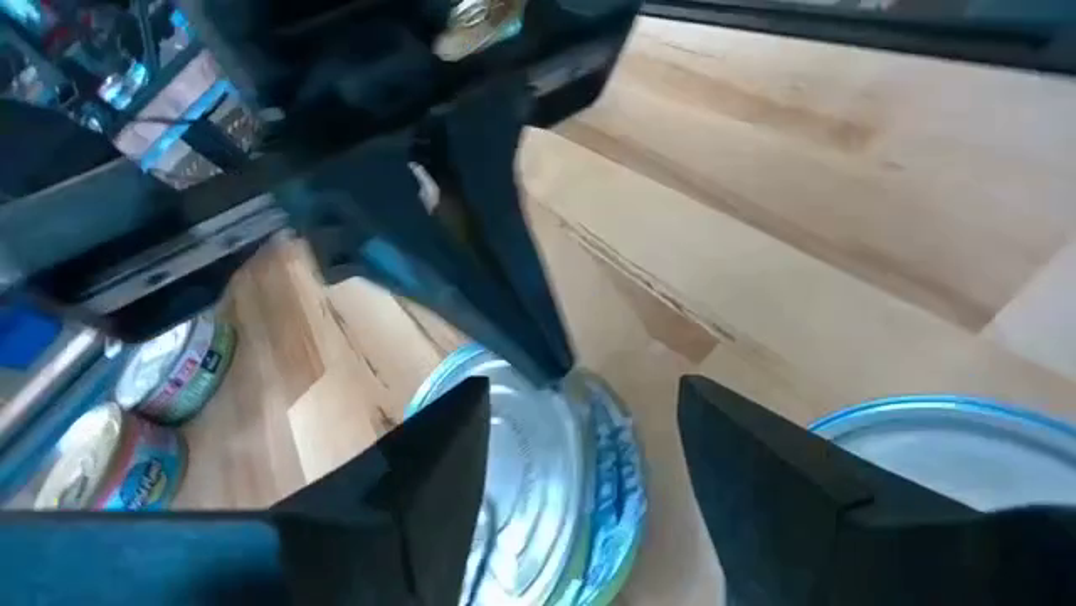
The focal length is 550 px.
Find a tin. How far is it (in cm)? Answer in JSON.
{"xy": [118, 465], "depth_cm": 29.9}
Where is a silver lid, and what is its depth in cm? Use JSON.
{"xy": [532, 505], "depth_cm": 14.3}
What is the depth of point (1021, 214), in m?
0.161
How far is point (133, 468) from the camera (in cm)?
30.3
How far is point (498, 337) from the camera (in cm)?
14.3
